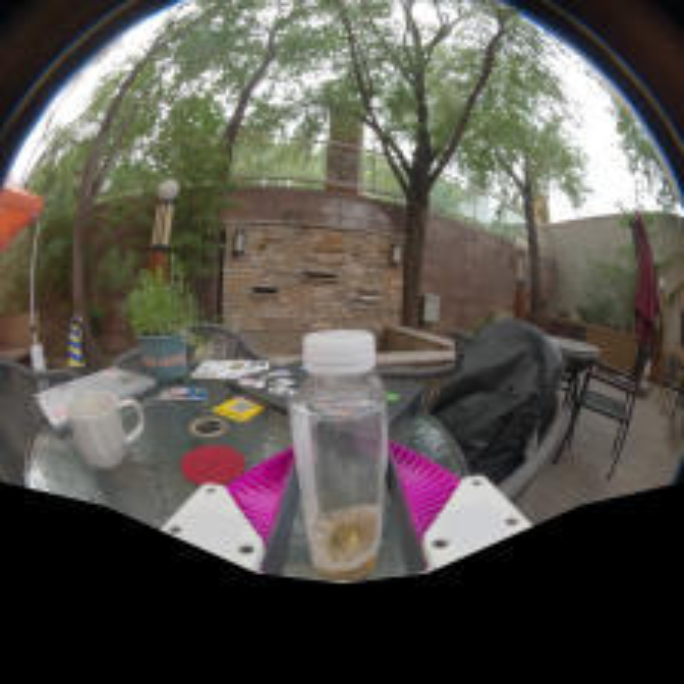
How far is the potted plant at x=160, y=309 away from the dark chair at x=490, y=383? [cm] Around 78.1 cm, point to point.
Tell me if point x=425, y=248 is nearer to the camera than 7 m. yes
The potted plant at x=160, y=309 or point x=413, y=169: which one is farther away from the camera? Probably point x=413, y=169.
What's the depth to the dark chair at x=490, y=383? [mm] Estimated at 535 mm.
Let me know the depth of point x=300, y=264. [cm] Around 317.0 cm.
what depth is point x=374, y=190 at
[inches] I'd estimate 135.4 in.
